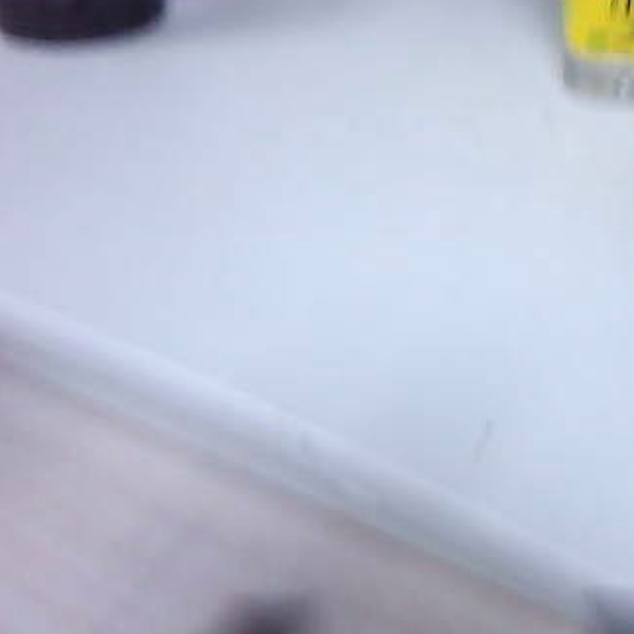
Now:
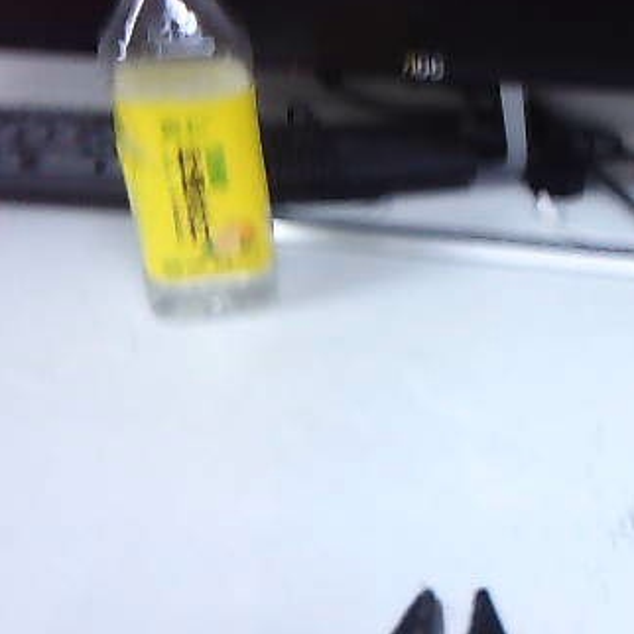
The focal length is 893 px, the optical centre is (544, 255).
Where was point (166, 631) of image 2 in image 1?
[618, 434]
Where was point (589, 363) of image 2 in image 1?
out of view
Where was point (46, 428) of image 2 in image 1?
[478, 191]
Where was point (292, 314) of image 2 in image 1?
out of view
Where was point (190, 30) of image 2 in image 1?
out of view
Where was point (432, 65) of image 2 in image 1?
out of view
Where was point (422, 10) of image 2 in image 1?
out of view
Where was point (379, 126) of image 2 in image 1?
out of view
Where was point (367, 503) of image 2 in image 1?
out of view
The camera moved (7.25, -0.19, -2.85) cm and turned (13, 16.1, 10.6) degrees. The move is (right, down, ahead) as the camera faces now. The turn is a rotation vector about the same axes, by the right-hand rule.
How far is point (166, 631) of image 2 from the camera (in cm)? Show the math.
Same point in image 1: (618, 434)
Lens distortion: small
With the camera's turn undone = (618, 434) rotated by (-13, -16.1, -10.6) degrees = (416, 668)
Disparity in x = 416 - 166 = 250 px
Pixels from centre = 416 - 544 = -128 px
Depth = (focal length · move right - pixels from centre · move ahead) / disparity = (893 · 7.25 - (-128) · (-2.85)) / 250 = (6474.25 - 364.8) / 250 = 6109.45 / 250 = 24.4 cm
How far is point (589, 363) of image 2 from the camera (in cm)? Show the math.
Same point in image 1: out of view, so can't triangulate
Depth ≈ 38.6 cm
